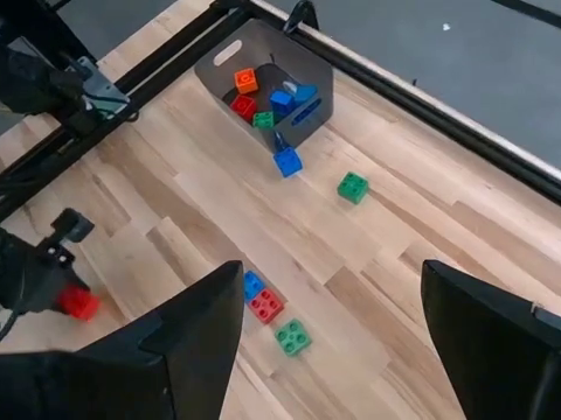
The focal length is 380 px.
The depth of pixel x=130, y=113 minus the depth of pixel x=226, y=267 comes out to 59 centimetres.
The depth of pixel x=26, y=219 minus the depth of pixel x=8, y=61 comes out to 12 centimetres.
The depth of pixel x=324, y=88 minus the depth of pixel x=468, y=329 comes out to 47 centimetres.
Pixel x=441, y=168 is at a depth of 51 centimetres.
